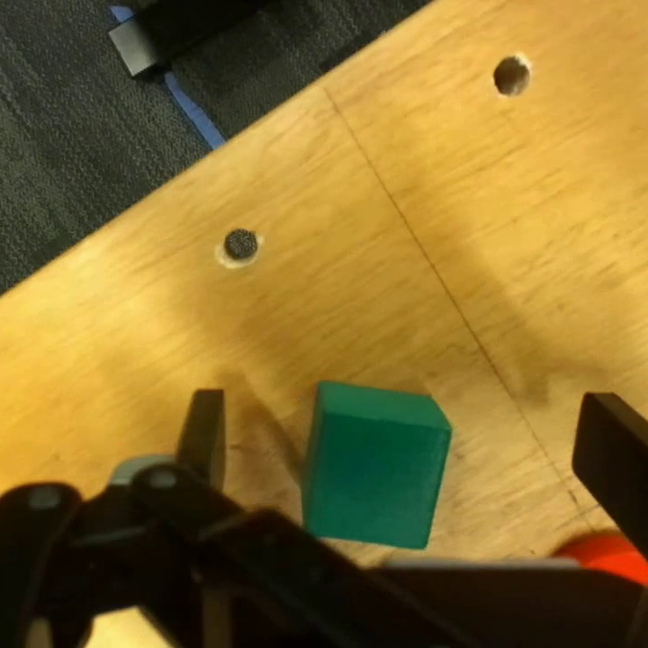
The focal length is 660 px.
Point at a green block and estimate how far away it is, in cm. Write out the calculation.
Location: (376, 472)
Opposite edges: (364, 543), (386, 390)
Span in the image = √((386 - 364)² + (543 - 390)²) = 155 px
Real span ≈ 3.9 cm
Distance from the camera = focal length × real span / span in the image = 660 × 3.9 / 155 = 16.6 cm
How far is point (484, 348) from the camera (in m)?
0.179
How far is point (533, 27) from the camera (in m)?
0.161
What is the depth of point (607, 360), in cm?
18.0
